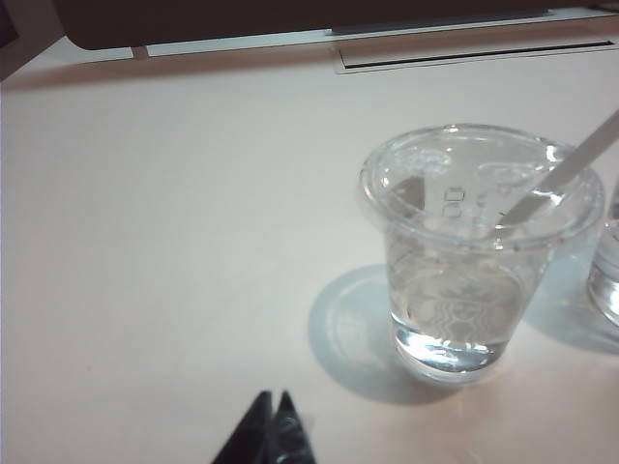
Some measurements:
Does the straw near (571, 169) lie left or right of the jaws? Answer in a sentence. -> From the hand's current position, the straw near (571, 169) is to the right.
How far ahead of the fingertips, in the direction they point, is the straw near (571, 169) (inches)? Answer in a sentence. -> The approach depth from the fingertips to the straw near (571, 169) is about 3.7in.
